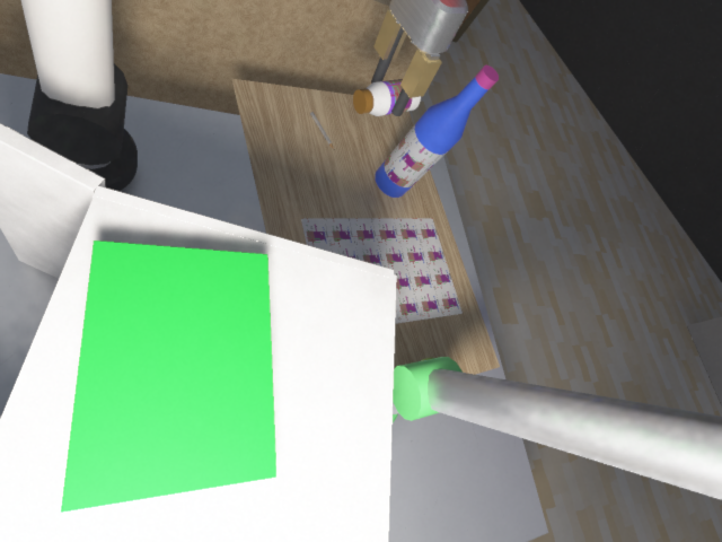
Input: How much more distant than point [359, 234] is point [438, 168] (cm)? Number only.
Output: 17.1
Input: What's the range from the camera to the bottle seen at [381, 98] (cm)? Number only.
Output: 54.8
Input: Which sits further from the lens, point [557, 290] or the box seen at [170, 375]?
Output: point [557, 290]
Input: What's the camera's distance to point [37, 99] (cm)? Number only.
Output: 47.7
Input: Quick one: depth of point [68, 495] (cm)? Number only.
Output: 23.9
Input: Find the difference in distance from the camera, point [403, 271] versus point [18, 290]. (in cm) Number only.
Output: 28.1
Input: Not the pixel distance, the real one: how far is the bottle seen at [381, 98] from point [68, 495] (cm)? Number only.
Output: 50.6
